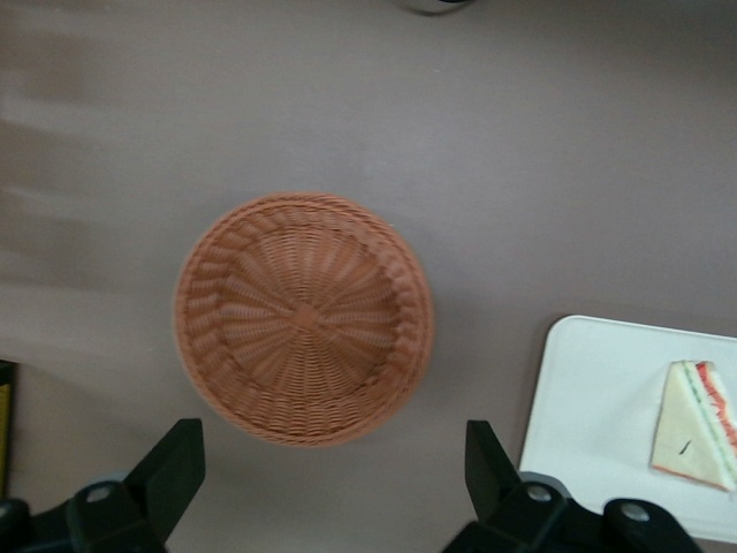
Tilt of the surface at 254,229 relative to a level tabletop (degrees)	58
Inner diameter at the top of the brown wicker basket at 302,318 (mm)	265
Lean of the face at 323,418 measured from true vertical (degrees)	38
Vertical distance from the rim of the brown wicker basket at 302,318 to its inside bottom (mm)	48
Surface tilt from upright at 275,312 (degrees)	87
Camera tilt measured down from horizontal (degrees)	82
